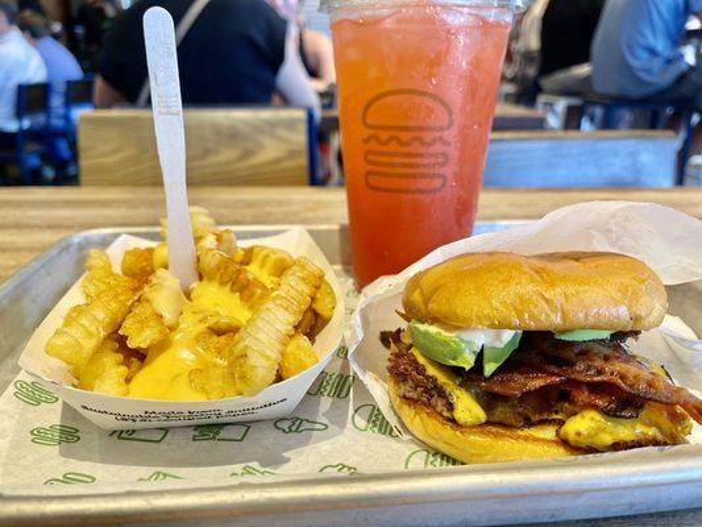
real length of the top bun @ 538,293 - 10.5 centimetres.
